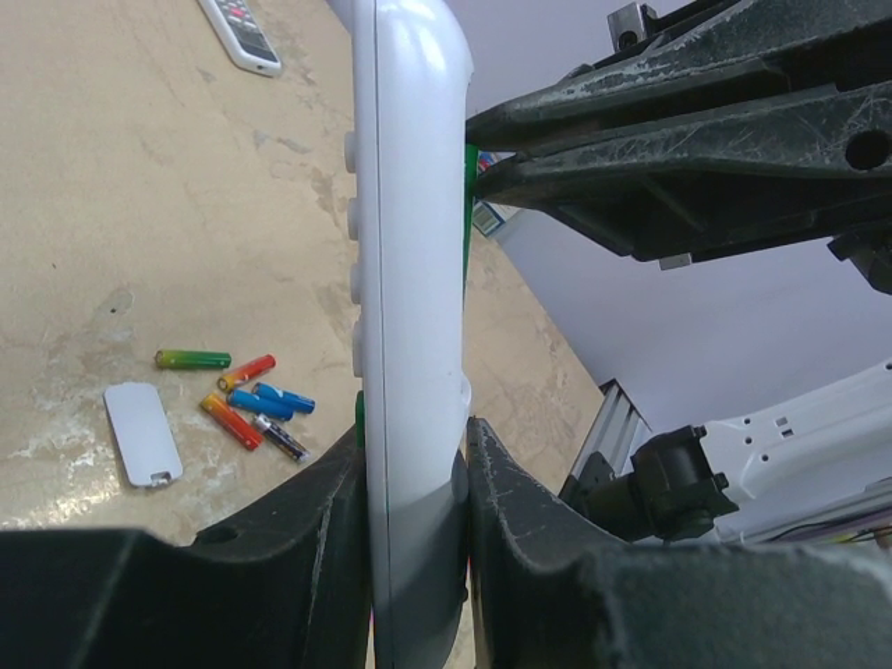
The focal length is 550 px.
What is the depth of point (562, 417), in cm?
65.8
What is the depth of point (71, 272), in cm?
31.0
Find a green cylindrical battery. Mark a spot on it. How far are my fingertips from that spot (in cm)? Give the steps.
Where the fingertips would meet: at (424, 428), depth ~ 14.8 cm
Green cylindrical battery: at (165, 358), depth ~ 31.7 cm
Ahead = object depth - fingertip depth = 31.7 - 14.8 = 16.9 cm
Right of the fingertips ~ -16.2 cm
Down from the fingertips ~ -1.3 cm
Total distance = sqrt(ahead**2 + right**2 + down**2) = sqrt(16.9**2 + (-16.2)**2 + (-1.3)**2) = 23.4 cm
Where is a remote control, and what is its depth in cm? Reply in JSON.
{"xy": [245, 52], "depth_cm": 52.7}
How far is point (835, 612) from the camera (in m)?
0.03
